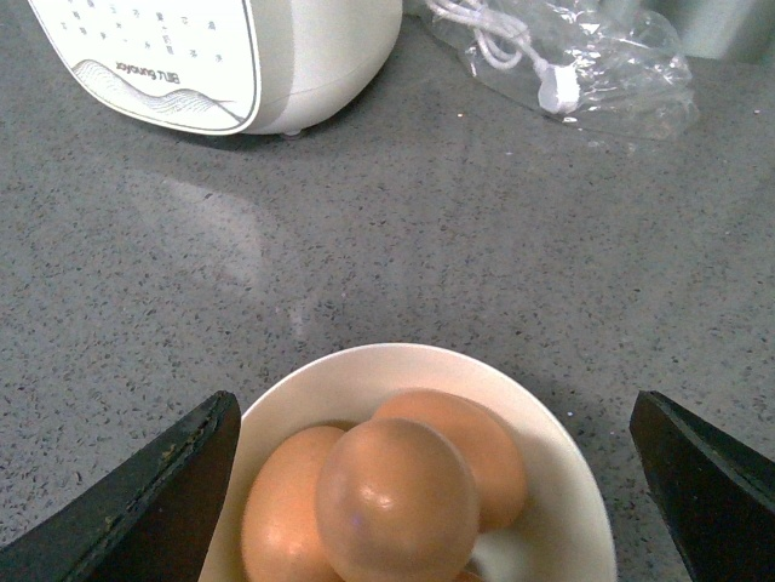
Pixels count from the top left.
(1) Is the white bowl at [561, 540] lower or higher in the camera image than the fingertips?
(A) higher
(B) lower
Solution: B
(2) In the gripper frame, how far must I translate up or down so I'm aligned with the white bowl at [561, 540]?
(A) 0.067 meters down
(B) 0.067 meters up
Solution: A
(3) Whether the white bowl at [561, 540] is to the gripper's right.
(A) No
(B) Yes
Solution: B
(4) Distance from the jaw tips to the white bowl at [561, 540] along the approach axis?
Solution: 0.013 meters
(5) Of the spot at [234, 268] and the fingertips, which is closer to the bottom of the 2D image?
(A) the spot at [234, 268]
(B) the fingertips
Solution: B
